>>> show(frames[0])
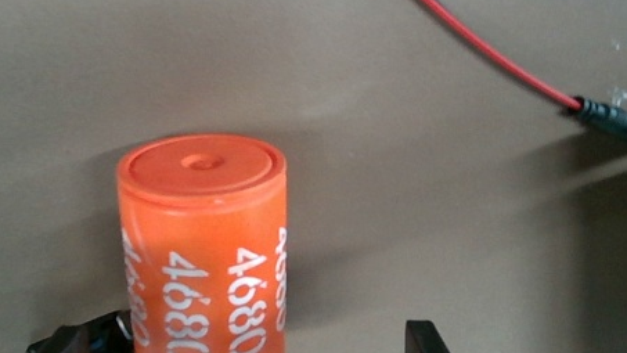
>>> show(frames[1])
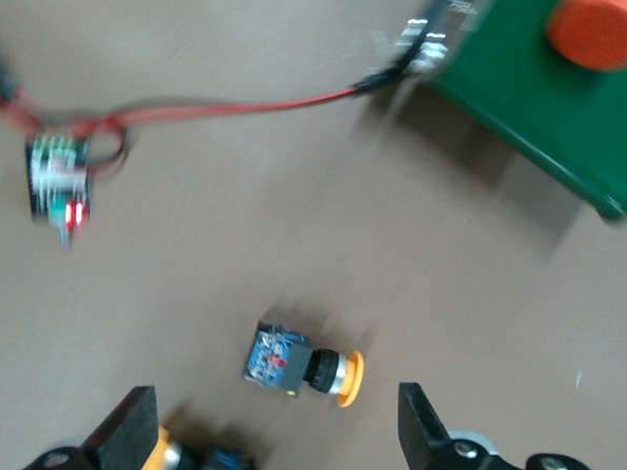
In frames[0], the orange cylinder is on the left.
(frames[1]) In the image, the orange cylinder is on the right.
